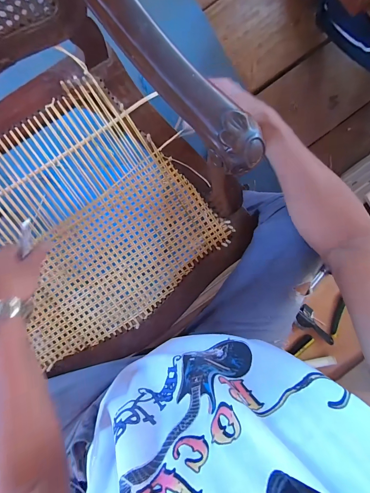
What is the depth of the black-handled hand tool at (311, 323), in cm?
68.4
